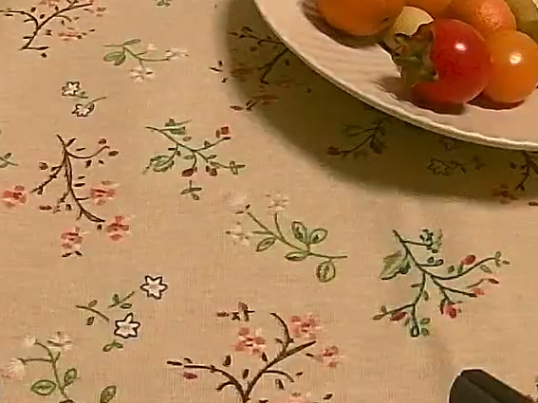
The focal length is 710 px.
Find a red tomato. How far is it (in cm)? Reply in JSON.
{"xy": [447, 66], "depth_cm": 25.7}
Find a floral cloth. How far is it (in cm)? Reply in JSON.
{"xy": [36, 144], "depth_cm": 29.6}
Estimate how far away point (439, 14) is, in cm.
32.4
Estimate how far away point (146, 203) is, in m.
0.277
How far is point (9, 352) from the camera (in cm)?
23.5
